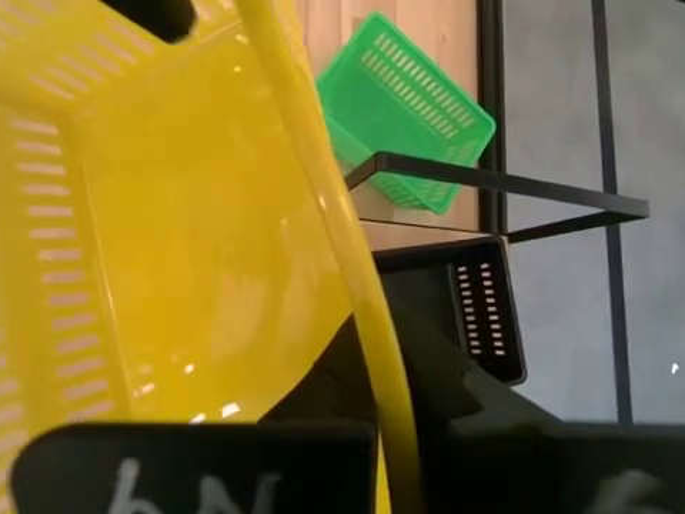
Q1. which of the spot at pixel x=448, y=244 and the spot at pixel x=153, y=237 does the camera see from farther away
A1. My answer is the spot at pixel x=448, y=244.

Q2. Say how much deeper the spot at pixel x=598, y=60 sits than the spot at pixel x=350, y=113.
A2. Looks like 128.6 cm.

Q3. Check whether the distance from the camera to the spot at pixel x=607, y=403 is below 300 cm. (yes/no)
A3. yes

